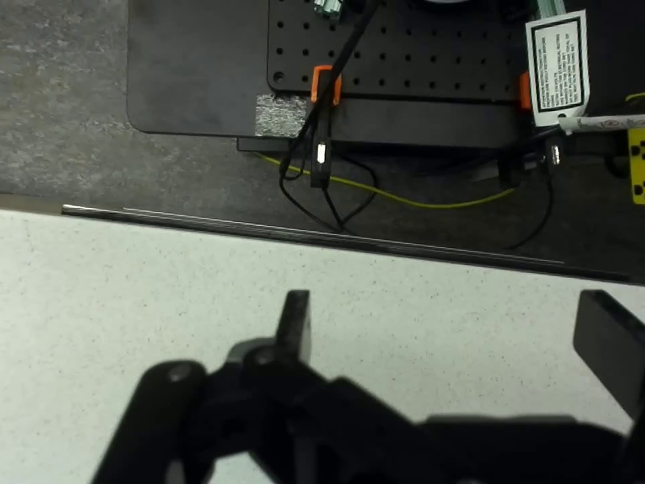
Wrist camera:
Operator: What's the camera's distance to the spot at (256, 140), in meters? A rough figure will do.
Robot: about 0.53 meters
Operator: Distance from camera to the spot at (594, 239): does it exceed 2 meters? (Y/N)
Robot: N
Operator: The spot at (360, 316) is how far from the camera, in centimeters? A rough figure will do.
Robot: about 46 centimeters
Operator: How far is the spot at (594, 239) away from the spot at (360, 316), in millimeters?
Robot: about 1123 millimeters
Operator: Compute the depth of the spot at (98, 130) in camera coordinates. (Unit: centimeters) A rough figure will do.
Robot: about 131 centimeters
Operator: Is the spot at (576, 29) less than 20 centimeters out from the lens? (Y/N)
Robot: N
